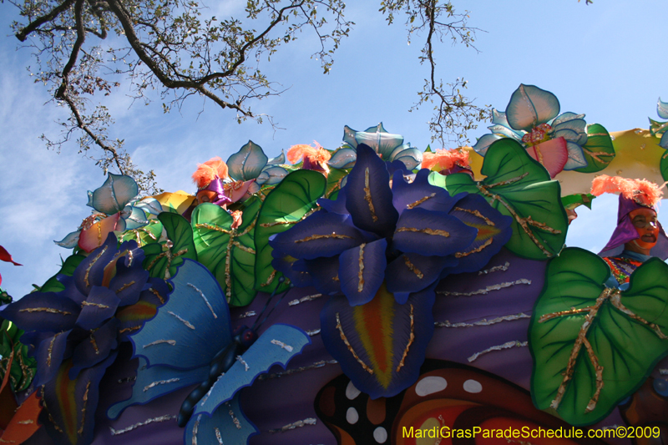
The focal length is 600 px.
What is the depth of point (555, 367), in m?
2.459
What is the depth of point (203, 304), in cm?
304.9
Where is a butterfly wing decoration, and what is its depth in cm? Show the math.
Pixel: (180, 336)
Edge pixels: (117, 417), (214, 278)
Size in the image = √((214 - 117)² + (417 - 278)²) = 169 px
Real size ≈ 84.3 cm
Distance = focal length · real size / size in the image = 600 · 84.3 / 169 = 299.3 cm
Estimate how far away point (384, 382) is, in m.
2.601
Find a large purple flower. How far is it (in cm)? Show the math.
Pixel: (387, 235)
Edge pixels: (275, 251), (507, 218)
Size in the image = √((507 - 275)² + (251 - 218)²) = 234 px
Real size ≈ 108.8 cm
Distance = focal length · real size / size in the image = 600 · 108.8 / 234 = 279.0 cm
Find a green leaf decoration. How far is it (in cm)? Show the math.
Pixel: (518, 198)
Edge pixels: (483, 161), (563, 246)
Size in the image = √((563 - 483)² + (246 - 161)²) = 117 px
Real size ≈ 56.7 cm
Distance = focal length · real size / size in the image = 600 · 56.7 / 117 = 290.8 cm
